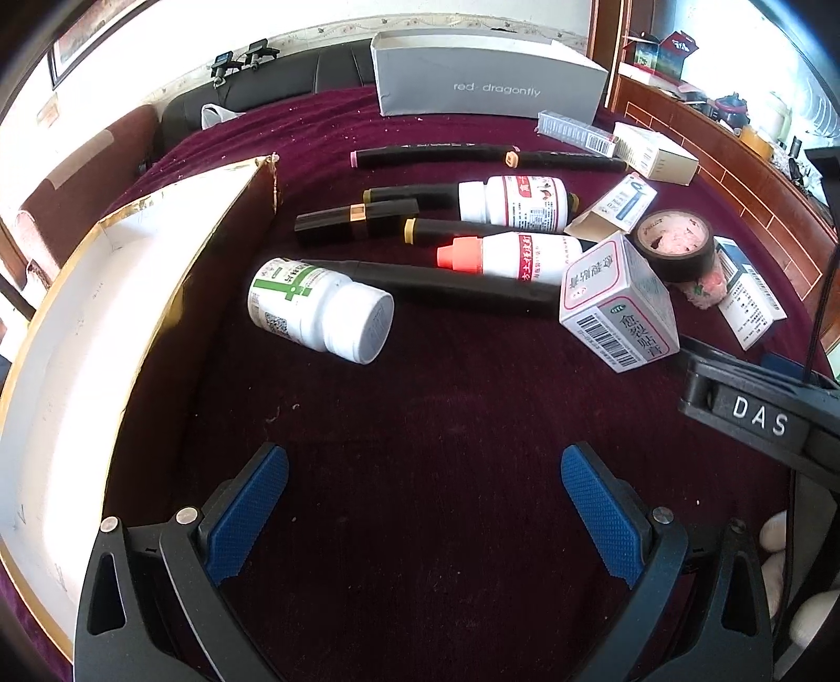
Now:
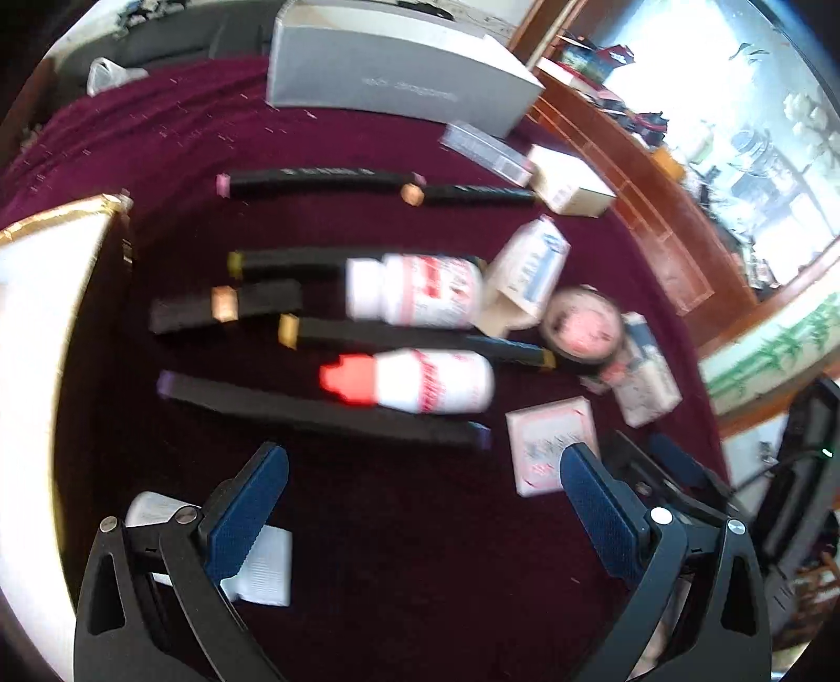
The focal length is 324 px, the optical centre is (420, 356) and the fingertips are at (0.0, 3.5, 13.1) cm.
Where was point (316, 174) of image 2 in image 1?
[428, 148]
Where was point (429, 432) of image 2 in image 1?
[529, 291]
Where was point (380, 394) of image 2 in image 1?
[484, 265]
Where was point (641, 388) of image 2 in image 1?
[745, 302]
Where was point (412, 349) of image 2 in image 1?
[512, 232]
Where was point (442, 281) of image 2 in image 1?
[532, 185]
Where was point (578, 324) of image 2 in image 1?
[668, 233]
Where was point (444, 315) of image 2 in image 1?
[537, 212]
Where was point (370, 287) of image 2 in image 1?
[476, 199]
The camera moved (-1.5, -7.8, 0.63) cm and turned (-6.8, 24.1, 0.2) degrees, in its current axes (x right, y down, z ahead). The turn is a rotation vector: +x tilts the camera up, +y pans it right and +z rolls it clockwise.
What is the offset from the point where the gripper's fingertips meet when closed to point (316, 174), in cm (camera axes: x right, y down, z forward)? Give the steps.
Same point in image 1: (428, 148)
Lens distortion: too large to triangulate
Estimated depth: about 18.4 cm
Right of the camera: about -7.0 cm
Down from the camera: about -12.1 cm
From the fingertips = (right, down, depth) - fingertips = (-7.0, -12.1, 18.4) - (0.0, 3.5, 13.1) = (-7.0, -15.6, 5.3) cm
If I closed now, would that point be between the fingertips? no
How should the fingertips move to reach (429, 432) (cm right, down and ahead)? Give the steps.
Same point in image 1: (529, 291)
Lens distortion: small
Corrected for the turn = (529, 291) rotated by (6.8, -24.1, -0.2) degrees = (389, 253)
Parallax in y = 253 - 432 = -179 px
Pixels from centre = 253 - 356 = -103 px
Depth = (focal length * move down - pixels from centre * move ahead) / parallax = (324 * (-7.8) - (-103) * 0.63) / (-179) = (-2527.2 - (-64.89)) / (-179) = -2462.31 / (-179) = 13.8 cm
Right of the camera = (x - centre x) * depth / focal length = (429 - 420) * 13.8 / 324 = 0.4 cm
Down from the camera = (y - centre y) * depth / focal length = (432 - 356) * 13.8 / 324 = 3.2 cm
From the fingertips = (right, down, depth) - fingertips = (0.4, 3.2, 13.8) - (0.0, 3.5, 13.1) = (0.4, -0.3, 0.7) cm
If I closed now, would that point be between the fingertips? maybe
